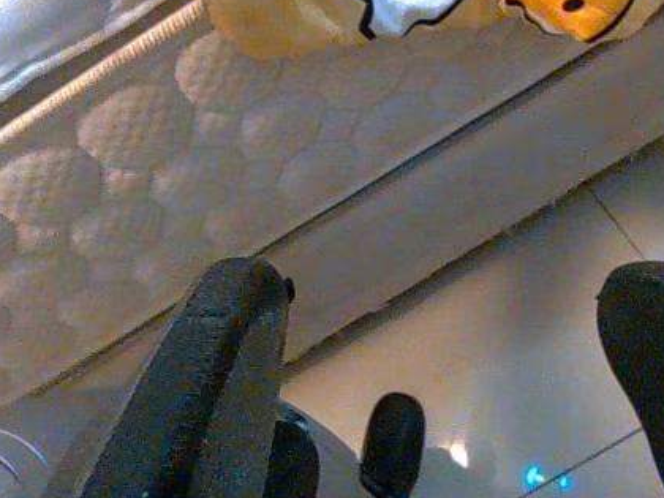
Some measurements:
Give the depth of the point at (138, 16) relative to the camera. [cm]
33.5 cm.
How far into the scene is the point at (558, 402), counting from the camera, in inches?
26.2 in.
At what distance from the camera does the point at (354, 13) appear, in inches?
13.2 in.
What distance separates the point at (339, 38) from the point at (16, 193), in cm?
21.2 cm.
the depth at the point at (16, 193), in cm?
39.9 cm.
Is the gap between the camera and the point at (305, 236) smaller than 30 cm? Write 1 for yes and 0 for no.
0
